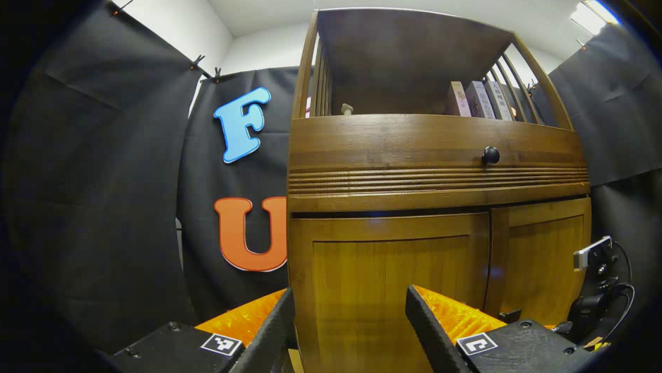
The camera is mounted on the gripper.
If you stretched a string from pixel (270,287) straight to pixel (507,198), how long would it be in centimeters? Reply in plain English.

Roughly 72.2 centimeters.

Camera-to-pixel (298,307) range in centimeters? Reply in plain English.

25.5 centimeters.

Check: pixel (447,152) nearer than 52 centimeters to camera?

yep

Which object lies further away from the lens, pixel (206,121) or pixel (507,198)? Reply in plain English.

Pixel (206,121) is further.

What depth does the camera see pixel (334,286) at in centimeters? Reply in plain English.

25.7 centimeters, roughly.

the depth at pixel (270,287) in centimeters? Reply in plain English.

Around 67.2 centimeters.

